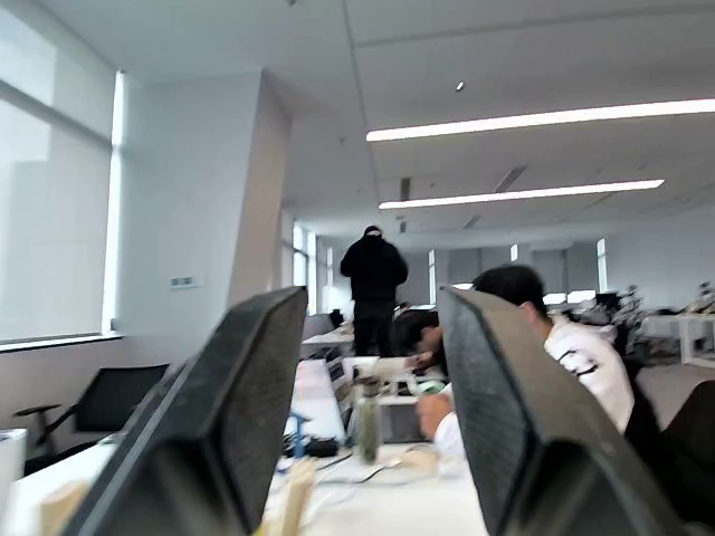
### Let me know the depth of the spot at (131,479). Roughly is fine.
approximately 5 cm

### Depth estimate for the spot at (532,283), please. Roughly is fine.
approximately 93 cm

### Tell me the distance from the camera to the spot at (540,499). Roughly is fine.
approximately 6 cm

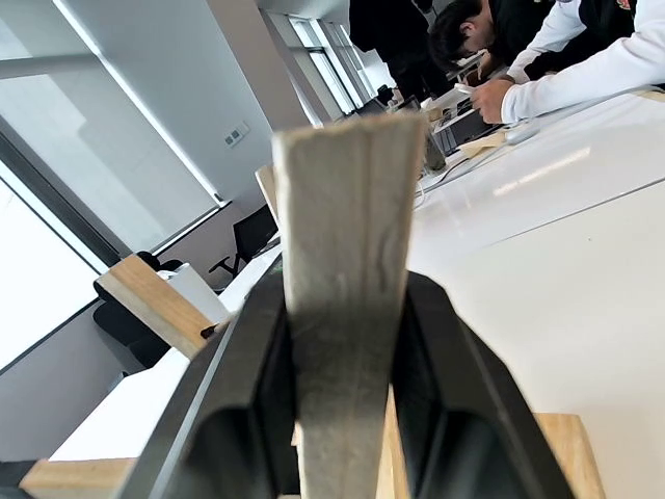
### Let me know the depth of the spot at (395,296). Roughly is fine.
approximately 6 cm

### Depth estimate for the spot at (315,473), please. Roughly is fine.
approximately 9 cm

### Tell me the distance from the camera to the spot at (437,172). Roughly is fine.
approximately 77 cm

